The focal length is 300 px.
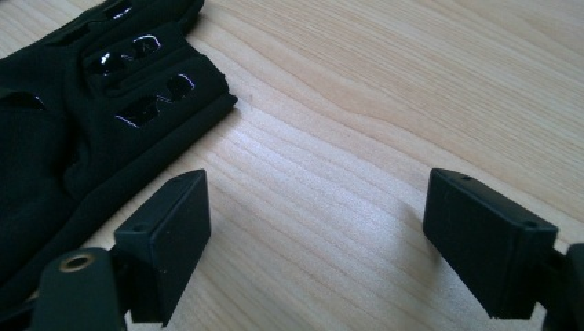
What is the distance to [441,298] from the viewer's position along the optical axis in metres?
0.10

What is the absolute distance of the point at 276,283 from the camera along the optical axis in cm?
9.8

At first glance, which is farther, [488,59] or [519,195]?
[488,59]

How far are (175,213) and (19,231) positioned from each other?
0.218 feet

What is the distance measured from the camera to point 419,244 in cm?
10.4

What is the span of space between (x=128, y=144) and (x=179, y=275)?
2.49 inches

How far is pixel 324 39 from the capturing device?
0.15 meters

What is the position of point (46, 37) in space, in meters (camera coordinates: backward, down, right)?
(-0.134, -0.057, -0.110)

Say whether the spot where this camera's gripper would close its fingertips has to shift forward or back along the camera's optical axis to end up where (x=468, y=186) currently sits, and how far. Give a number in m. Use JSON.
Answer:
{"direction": "back", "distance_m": 0.038}

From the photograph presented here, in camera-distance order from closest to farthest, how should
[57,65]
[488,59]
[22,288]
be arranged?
[22,288] < [57,65] < [488,59]

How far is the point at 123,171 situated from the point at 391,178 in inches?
3.98

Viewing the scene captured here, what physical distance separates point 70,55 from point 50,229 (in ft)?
0.23

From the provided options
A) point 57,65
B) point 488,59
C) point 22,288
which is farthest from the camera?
point 488,59

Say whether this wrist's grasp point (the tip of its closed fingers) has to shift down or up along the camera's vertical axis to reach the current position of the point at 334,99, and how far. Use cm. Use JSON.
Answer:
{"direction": "up", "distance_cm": 3.6}

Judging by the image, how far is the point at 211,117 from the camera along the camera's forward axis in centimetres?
12.5

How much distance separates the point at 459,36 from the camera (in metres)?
0.16

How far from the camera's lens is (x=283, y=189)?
114 mm

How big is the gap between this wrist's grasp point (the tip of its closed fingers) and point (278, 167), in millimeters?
16

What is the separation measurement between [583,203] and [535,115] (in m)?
0.04

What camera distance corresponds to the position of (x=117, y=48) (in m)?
0.13

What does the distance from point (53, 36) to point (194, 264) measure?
0.13 m

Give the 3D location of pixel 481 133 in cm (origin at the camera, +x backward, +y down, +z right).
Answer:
(-12.7, -1.4, 8.1)

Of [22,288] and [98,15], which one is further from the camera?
[98,15]

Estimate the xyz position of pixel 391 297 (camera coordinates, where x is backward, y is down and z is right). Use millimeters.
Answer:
(-96, 42, 32)

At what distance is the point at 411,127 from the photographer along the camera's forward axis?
12.8 centimetres

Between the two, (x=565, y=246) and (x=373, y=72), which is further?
(x=373, y=72)

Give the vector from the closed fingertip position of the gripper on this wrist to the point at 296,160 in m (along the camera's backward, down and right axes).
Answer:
(-0.008, -0.008, -0.007)
